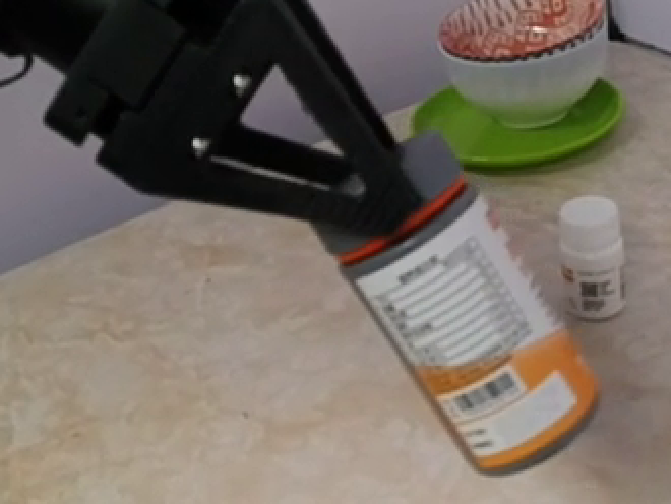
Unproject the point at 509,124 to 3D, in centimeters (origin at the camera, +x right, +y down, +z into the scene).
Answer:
(12.3, -9.0, 72.5)

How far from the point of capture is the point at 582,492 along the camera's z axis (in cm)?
42.9

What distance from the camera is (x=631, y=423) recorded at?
459 mm

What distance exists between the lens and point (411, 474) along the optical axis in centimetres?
46.1

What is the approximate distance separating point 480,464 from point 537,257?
27.5 centimetres

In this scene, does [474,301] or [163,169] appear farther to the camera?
[474,301]

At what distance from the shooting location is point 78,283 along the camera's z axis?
2.211ft

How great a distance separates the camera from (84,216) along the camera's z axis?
77.9 cm

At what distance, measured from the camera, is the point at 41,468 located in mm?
517

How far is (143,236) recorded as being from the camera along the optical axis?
28.01 inches

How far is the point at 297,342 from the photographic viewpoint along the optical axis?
56.6 centimetres

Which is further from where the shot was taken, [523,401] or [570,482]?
[570,482]

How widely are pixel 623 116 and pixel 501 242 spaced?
441 mm

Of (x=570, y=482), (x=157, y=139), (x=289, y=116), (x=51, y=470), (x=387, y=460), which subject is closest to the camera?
(x=157, y=139)

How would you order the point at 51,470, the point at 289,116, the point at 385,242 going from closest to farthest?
1. the point at 385,242
2. the point at 51,470
3. the point at 289,116

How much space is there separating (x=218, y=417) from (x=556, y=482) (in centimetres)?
17.9

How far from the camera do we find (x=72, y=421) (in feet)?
1.793

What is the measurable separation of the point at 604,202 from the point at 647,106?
0.821 feet

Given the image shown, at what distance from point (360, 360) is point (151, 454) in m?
0.119

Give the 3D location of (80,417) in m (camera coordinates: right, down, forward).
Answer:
(-0.137, 0.088, 0.547)

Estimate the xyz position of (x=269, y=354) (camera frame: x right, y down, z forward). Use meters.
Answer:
(-0.036, 0.056, 0.563)

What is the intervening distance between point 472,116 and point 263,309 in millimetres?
244

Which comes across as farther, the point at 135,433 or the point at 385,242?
the point at 135,433
